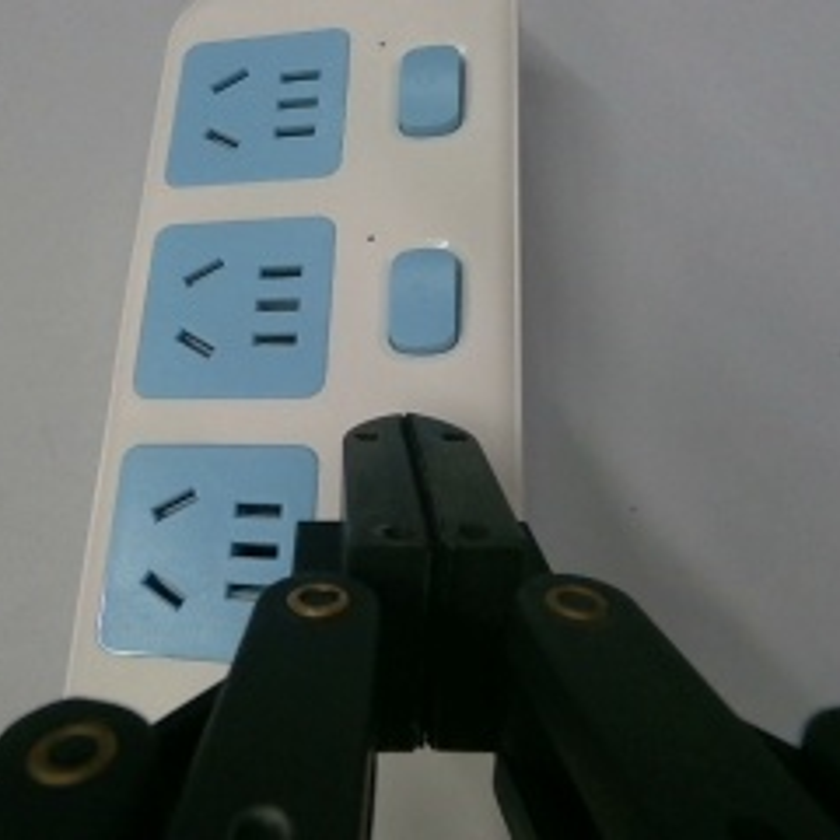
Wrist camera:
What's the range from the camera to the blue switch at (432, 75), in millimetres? I'd say 137mm.
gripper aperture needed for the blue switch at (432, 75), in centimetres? 1.1cm
